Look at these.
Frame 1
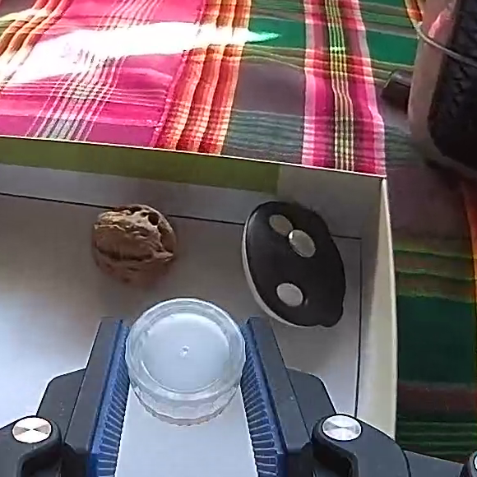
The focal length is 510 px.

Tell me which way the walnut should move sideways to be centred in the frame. Right.
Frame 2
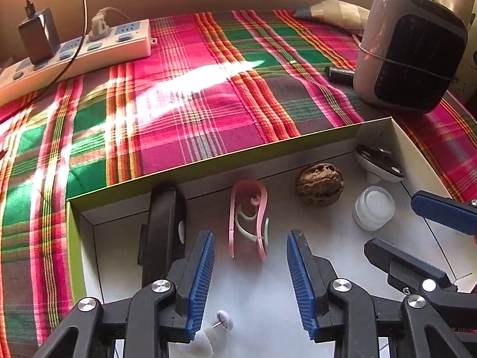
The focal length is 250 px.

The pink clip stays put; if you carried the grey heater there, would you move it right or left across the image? Left.
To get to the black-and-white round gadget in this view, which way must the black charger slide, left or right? Right.
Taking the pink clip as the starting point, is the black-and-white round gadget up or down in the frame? Up.
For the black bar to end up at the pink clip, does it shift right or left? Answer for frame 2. Right.
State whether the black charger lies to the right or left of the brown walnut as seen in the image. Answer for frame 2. Left.
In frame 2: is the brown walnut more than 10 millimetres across Yes.
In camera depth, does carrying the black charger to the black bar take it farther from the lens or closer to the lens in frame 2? Closer.
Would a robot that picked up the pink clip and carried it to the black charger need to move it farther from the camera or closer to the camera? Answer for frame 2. Farther.
